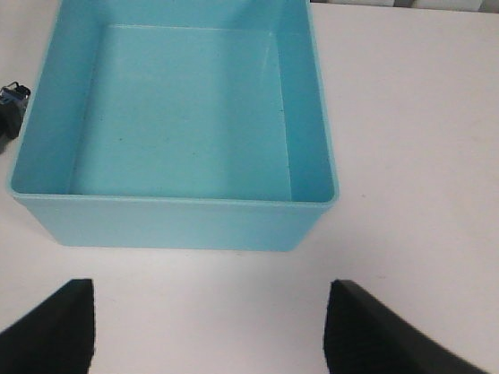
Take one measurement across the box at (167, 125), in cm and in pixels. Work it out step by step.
True size ~ 23.4 cm
Opposite edges: (24, 125), (327, 125)
Size in the image = 327 - 24 = 303 px
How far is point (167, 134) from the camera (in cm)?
46.1
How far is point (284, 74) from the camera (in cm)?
48.6
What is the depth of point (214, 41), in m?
0.53
